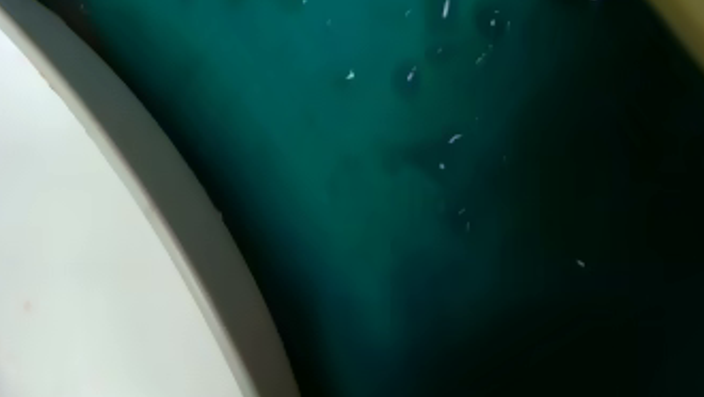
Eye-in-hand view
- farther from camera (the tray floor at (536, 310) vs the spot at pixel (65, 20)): spot at pixel (65, 20)
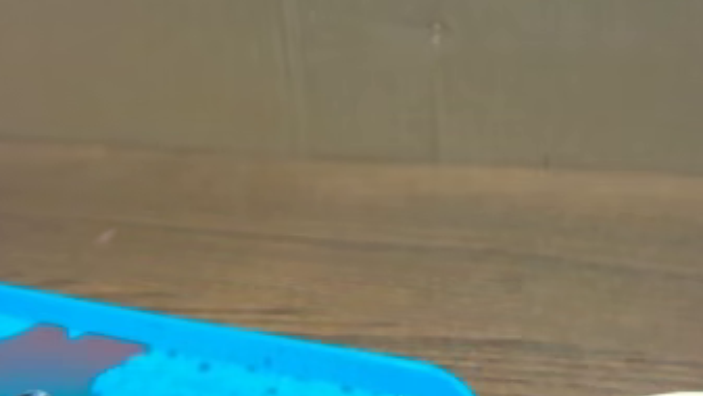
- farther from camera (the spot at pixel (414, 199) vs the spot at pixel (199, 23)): spot at pixel (199, 23)
